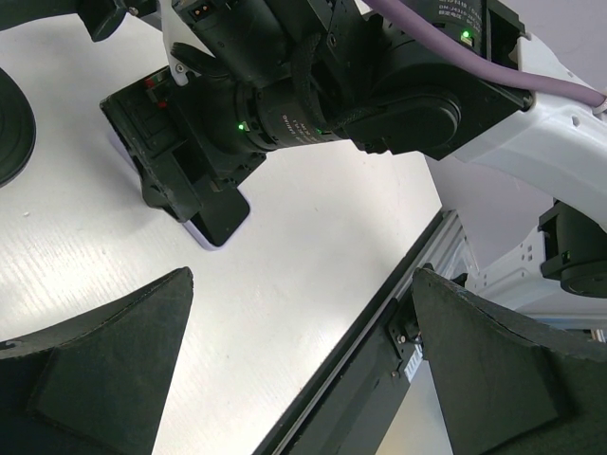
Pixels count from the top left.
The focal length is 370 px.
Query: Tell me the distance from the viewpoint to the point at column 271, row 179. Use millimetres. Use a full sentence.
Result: The point at column 271, row 179 sits 457 mm from the camera.
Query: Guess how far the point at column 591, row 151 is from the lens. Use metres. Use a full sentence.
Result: The distance from the camera to the point at column 591, row 151 is 0.203 m.
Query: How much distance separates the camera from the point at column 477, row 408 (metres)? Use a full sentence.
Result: Relative to the camera, the point at column 477, row 408 sits at a depth of 0.094 m.
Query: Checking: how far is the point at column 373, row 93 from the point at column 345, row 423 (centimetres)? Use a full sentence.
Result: The point at column 345, row 423 lies at a distance from the point at column 373, row 93 of about 43.8 cm.
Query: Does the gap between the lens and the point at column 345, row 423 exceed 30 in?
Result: no
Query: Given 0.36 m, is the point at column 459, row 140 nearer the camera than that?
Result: yes
